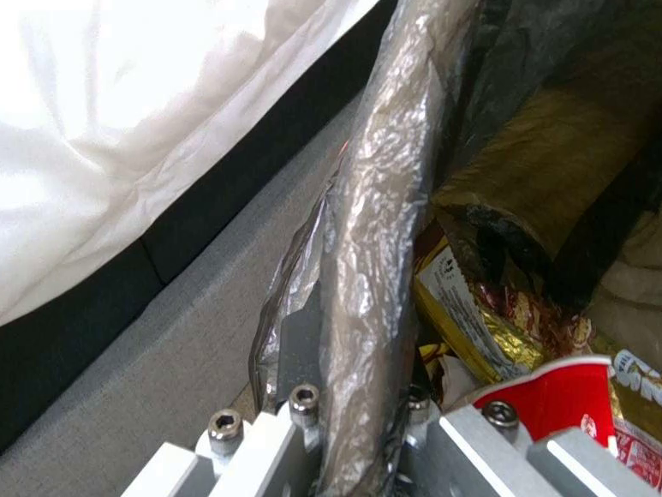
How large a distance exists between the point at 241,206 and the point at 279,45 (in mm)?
157

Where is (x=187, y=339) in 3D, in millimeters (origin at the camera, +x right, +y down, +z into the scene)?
(-172, 82, 482)

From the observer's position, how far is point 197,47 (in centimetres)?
31.0

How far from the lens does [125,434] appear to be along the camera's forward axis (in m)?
0.460

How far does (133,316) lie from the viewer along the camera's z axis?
1.334ft

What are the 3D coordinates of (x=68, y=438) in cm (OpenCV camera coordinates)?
(-26.4, 14.3, 39.3)

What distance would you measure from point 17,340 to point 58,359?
45 mm

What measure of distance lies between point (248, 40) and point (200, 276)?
21.0 centimetres

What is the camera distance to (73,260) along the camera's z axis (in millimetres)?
284

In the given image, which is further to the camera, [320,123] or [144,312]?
[320,123]

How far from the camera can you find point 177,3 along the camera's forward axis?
0.286 metres

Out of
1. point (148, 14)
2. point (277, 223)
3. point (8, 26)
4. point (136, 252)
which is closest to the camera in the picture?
point (8, 26)

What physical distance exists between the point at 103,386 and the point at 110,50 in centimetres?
26.6

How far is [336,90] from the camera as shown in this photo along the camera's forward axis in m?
0.544

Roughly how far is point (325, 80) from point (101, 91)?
30.5 cm

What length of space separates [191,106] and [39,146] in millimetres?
116

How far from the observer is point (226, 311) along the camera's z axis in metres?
0.522

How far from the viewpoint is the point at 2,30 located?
8.36 inches

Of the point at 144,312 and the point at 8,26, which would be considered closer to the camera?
the point at 8,26

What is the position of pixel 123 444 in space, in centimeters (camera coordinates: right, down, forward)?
(-24.4, 17.2, 46.4)

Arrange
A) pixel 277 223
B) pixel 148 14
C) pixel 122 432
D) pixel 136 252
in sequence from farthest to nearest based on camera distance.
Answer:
pixel 277 223 → pixel 122 432 → pixel 136 252 → pixel 148 14

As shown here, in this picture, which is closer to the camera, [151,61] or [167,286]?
[151,61]

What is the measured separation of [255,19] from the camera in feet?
1.130
